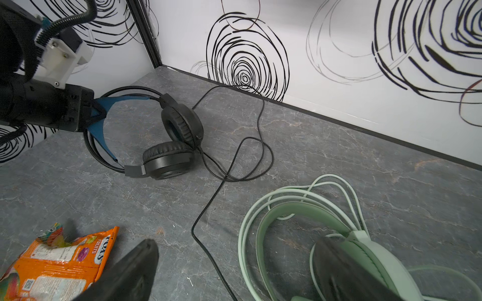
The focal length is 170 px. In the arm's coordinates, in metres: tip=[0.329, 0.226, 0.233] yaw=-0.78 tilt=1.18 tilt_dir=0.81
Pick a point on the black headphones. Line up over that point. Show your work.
Black headphones: at (168, 159)
Going straight down, the gripper lands at: (241, 284)
Error right in the image ~ -0.127 m
Error up in the image ~ 0.170 m
Image right, in the arm's axes = (cos(yaw), sin(yaw)) = (cos(-0.78), sin(-0.78)) = (0.711, -0.703)
Image up, in the arm's axes = (-sin(yaw), cos(yaw)) = (0.703, 0.711)
Move = error right * image right + error up * image up = -0.127 * (0.711, -0.703) + 0.170 * (0.703, 0.711) = (0.029, 0.210) m
New position = tip + move = (0.329, 0.226) + (0.029, 0.210) = (0.358, 0.436) m
Distance to move = sqrt(0.029**2 + 0.210**2) = 0.212 m
Lined up before moving (within 0.02 m)? 0.212 >= 0.02, so no
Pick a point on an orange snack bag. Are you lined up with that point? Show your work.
Orange snack bag: at (51, 273)
Going straight down, the gripper lands at: (241, 284)
Error right in the image ~ -0.276 m
Error up in the image ~ 0.013 m
Image right, in the arm's axes = (cos(yaw), sin(yaw)) = (cos(-0.78), sin(-0.78)) = (0.711, -0.703)
Image up, in the arm's axes = (-sin(yaw), cos(yaw)) = (0.703, 0.711)
Move = error right * image right + error up * image up = -0.276 * (0.711, -0.703) + 0.013 * (0.703, 0.711) = (-0.187, 0.203) m
New position = tip + move = (0.329, 0.226) + (-0.187, 0.203) = (0.142, 0.429) m
Distance to move = sqrt((-0.187)**2 + 0.203**2) = 0.276 m
Lined up (within 0.02 m)? 0.276 >= 0.02, so no
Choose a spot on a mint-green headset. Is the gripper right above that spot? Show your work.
Mint-green headset: at (312, 206)
Going straight down, the gripper lands at: (241, 284)
Error right in the image ~ 0.119 m
Error up in the image ~ 0.088 m
Image right, in the arm's axes = (cos(yaw), sin(yaw)) = (cos(-0.78), sin(-0.78)) = (0.711, -0.703)
Image up, in the arm's axes = (-sin(yaw), cos(yaw)) = (0.703, 0.711)
Move = error right * image right + error up * image up = 0.119 * (0.711, -0.703) + 0.088 * (0.703, 0.711) = (0.146, -0.021) m
New position = tip + move = (0.329, 0.226) + (0.146, -0.021) = (0.475, 0.205) m
Distance to move = sqrt(0.146**2 + (-0.021)**2) = 0.148 m
Lined up (within 0.02 m)? 0.148 >= 0.02, so no
